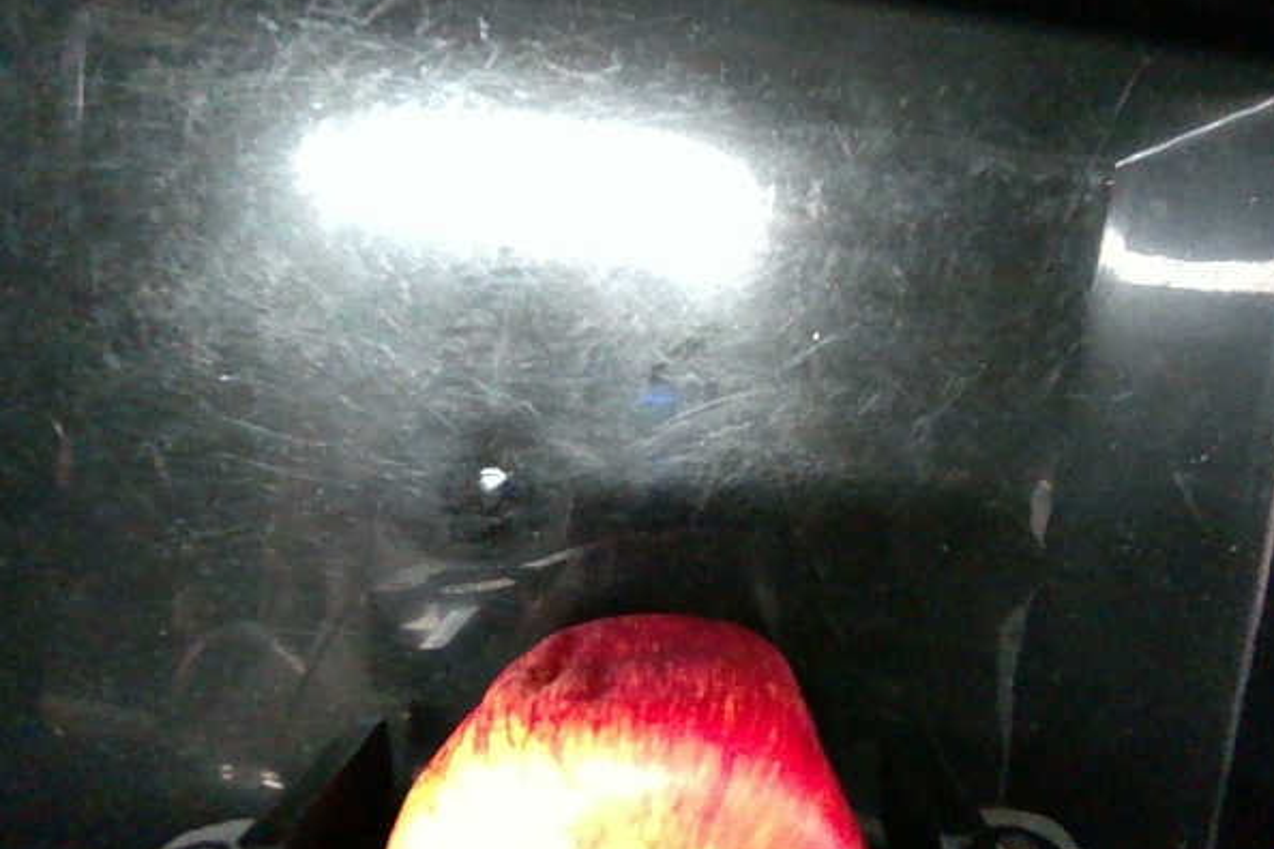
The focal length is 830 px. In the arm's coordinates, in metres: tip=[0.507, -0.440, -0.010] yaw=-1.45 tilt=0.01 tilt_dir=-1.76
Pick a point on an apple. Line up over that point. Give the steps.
Apple: pixel (635, 777)
Where the gripper would land: (640, 735)
Gap right in the picture ≈ 0.003 m
Gap up in the picture ≈ 0.026 m, ignoring height (the point only appears below the landing spot because of the viewpoint)
Picture right, in the arm's axes = (cos(yaw), sin(yaw)) = (cos(-1.45), sin(-1.45)) = (0.121, -0.993)
Picture up, in the arm's axes = (-sin(yaw), cos(yaw)) = (0.993, 0.121)
Move = gap right * picture right + gap up * picture up = 0.003 * (0.121, -0.993) + 0.026 * (0.993, 0.121) = (0.026, 0.000) m
Goal = tip + move = (0.507, -0.440) + (0.026, 0.000) = (0.533, -0.440) m
Length of the move = sqrt(0.026^2 + 0.000^2) = 0.026 m
Lined up to begin with (within 0.02 m)? 0.026 >= 0.02, so no
